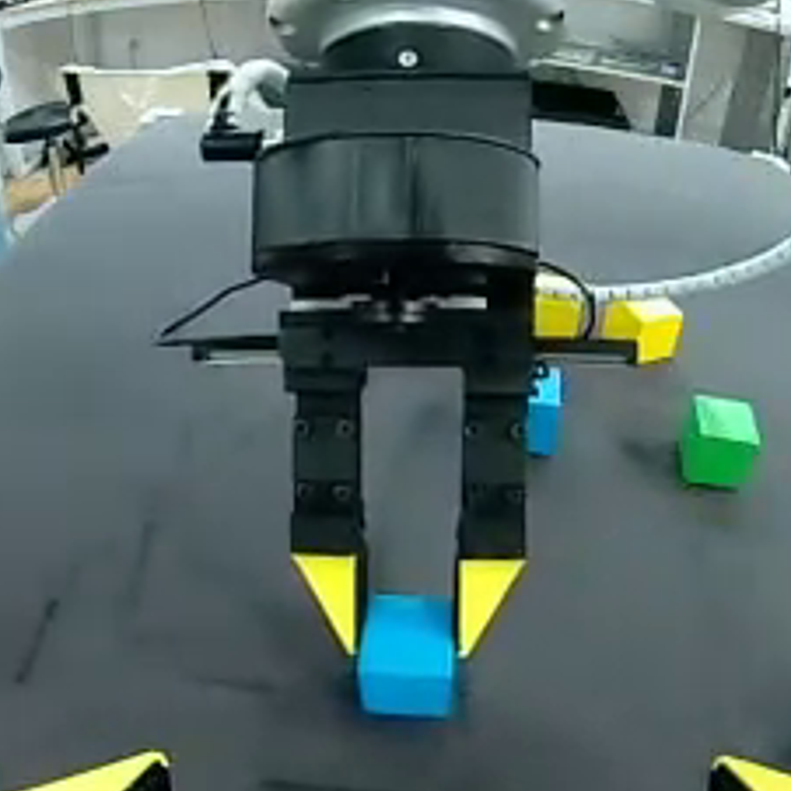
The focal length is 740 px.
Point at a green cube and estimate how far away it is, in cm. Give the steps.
Position in the image: (726, 432)
Endpoints: (719, 400), (719, 488)
Size in pixels = 488 − 400 = 88 px
True size ≈ 4.1 cm
Distance from the camera = focal length × true size / size in pixels = 740 × 4.1 / 88 = 34.5 cm
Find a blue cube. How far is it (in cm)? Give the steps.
Position in the image: (407, 659)
Endpoints: (407, 596), (407, 715)
Size in pixels = 715 − 596 = 119 px
True size ≈ 3.9 cm
Distance from the camera = focal length × true size / size in pixels = 740 × 3.9 / 119 = 24.3 cm
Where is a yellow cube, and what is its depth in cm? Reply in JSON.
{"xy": [656, 323], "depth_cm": 37.7}
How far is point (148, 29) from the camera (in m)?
2.506
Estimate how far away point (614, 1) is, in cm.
229.5
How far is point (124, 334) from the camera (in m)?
0.393
